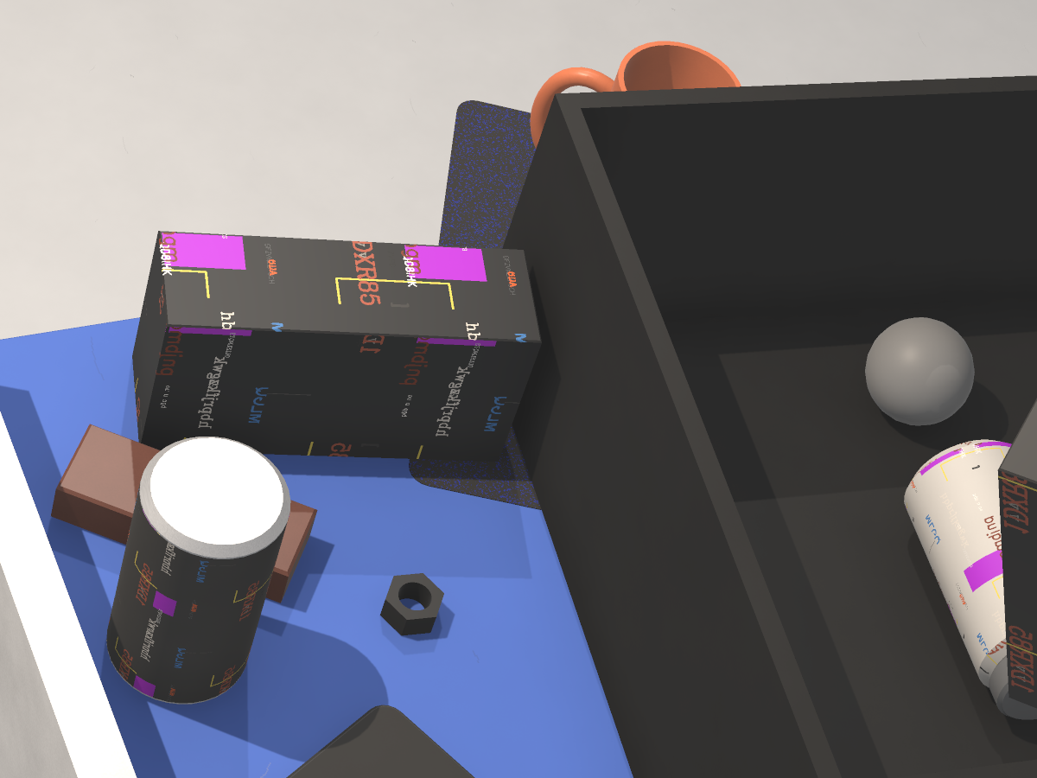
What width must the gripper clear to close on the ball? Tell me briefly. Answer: It's about 0.2 ft across.
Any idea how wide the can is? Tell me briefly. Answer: 0.2 ft wide.
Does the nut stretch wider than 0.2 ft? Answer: nope
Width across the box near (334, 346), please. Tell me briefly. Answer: My estimate is 0.4 ft.
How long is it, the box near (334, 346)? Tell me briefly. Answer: I make the box near (334, 346) about 0.6 ft.
